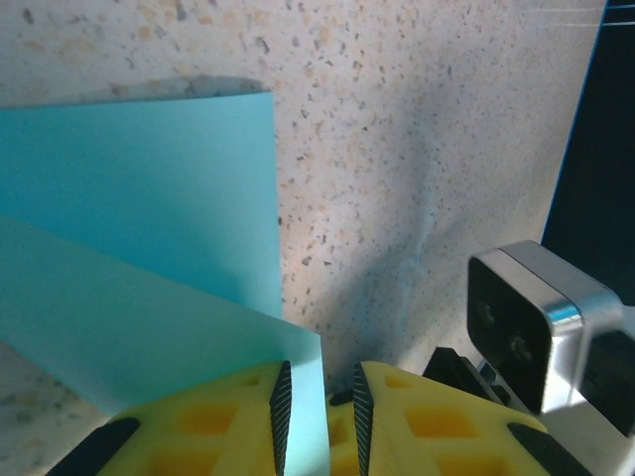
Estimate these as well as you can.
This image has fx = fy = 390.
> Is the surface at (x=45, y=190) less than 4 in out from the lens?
yes
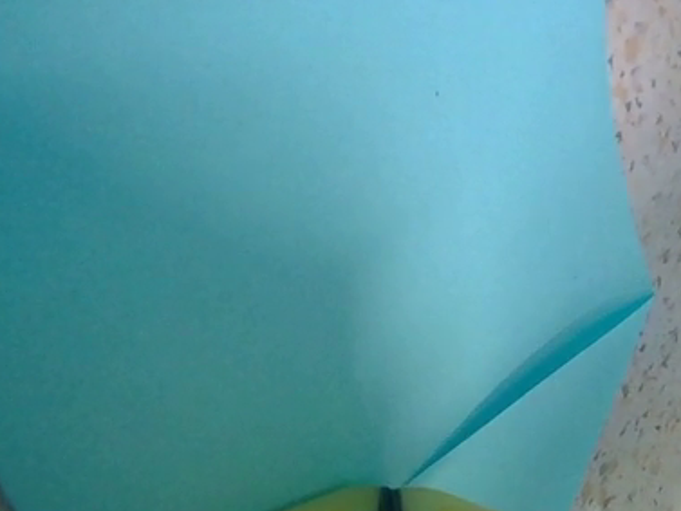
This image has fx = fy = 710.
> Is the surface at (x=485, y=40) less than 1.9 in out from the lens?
no
